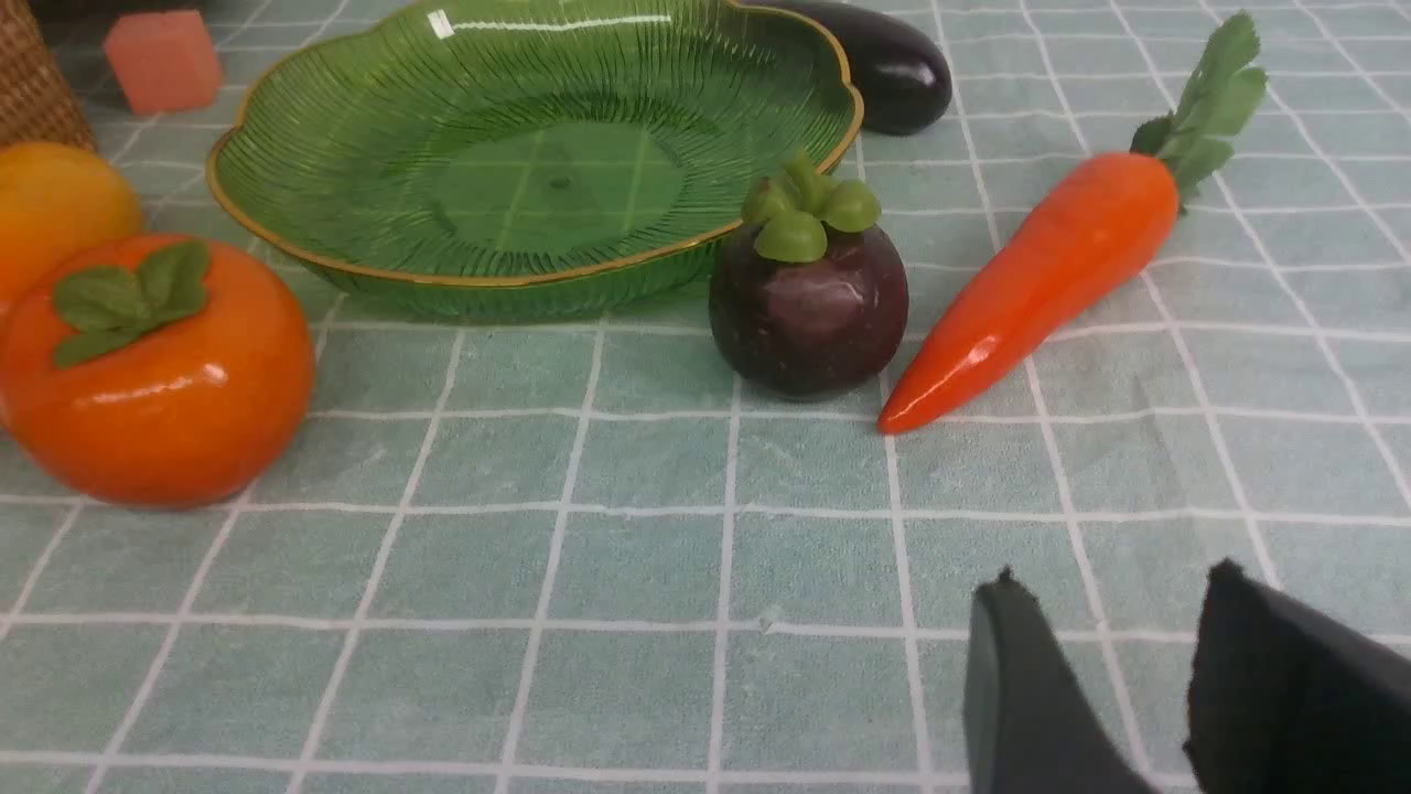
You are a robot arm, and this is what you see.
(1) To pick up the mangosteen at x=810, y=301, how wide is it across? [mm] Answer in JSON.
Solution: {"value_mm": 61}
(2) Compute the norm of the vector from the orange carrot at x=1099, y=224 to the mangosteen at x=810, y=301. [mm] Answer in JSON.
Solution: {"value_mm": 109}
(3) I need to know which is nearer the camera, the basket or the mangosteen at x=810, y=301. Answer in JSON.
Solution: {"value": "mangosteen"}
